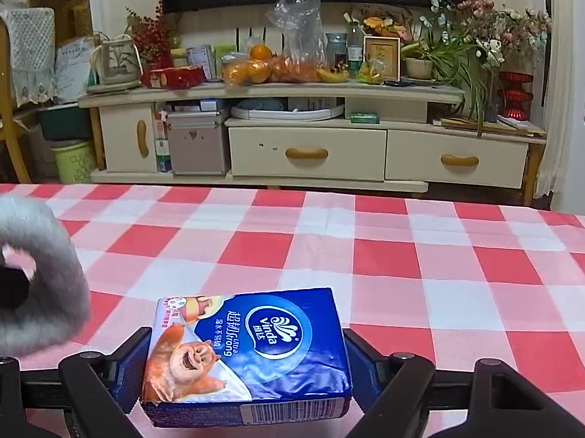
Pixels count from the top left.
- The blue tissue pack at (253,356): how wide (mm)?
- Close to 60 mm.
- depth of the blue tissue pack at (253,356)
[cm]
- About 11.6 cm from the camera.
